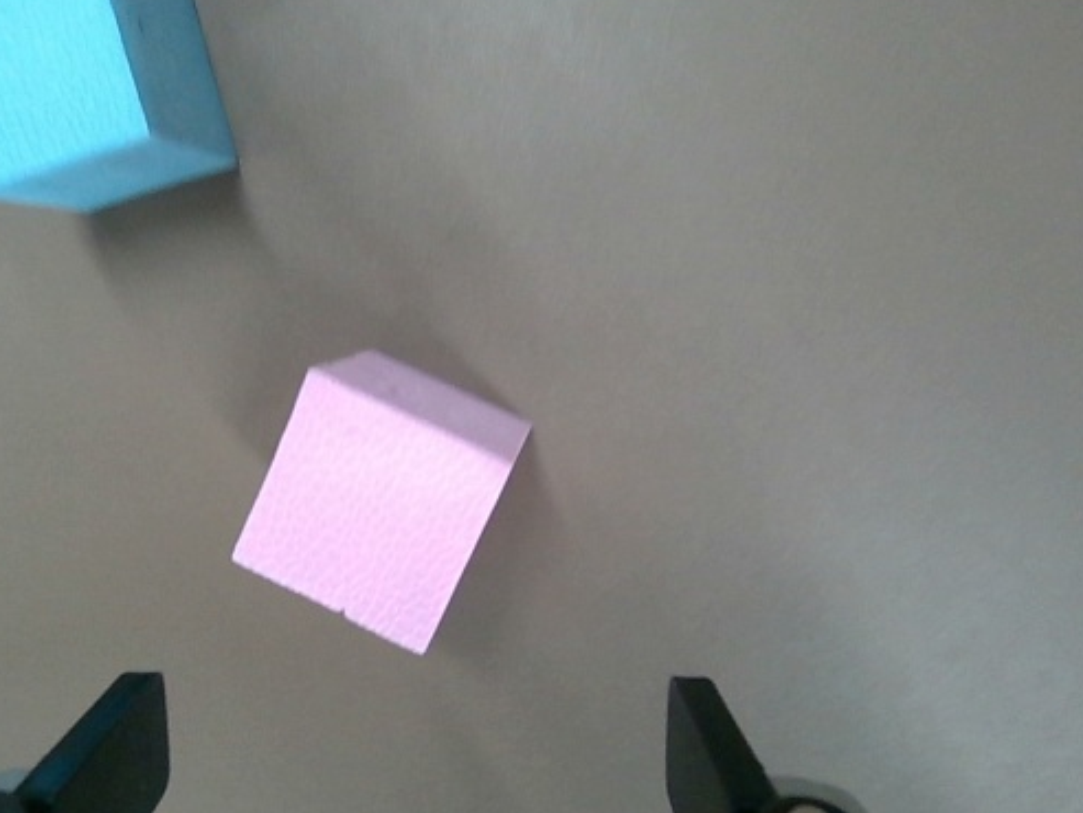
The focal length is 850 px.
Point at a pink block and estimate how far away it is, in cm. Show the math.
Location: (381, 499)
Endpoints: (277, 444), (477, 540)
Size in pixels = sqrt((477 - 277)^2 + (540 - 444)^2) = 222 px
Real size ≈ 6.0 cm
Distance = focal length * real size / size in pixels = 850 * 6.0 / 222 = 23.0 cm
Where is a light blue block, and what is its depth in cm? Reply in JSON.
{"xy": [71, 64], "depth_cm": 22.8}
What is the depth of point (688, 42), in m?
0.261
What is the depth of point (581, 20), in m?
0.265
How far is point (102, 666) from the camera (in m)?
0.322
